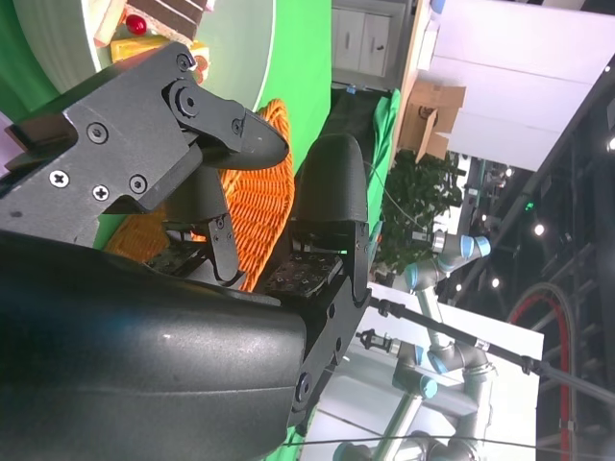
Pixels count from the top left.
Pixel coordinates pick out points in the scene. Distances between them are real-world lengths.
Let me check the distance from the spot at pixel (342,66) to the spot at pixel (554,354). Best guess: 4.22 m.
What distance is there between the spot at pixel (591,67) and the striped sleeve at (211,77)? I can't see the striped sleeve here.
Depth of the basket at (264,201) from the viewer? Maybe 0.51 m.
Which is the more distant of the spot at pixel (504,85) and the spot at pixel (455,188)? I'd go with the spot at pixel (455,188).
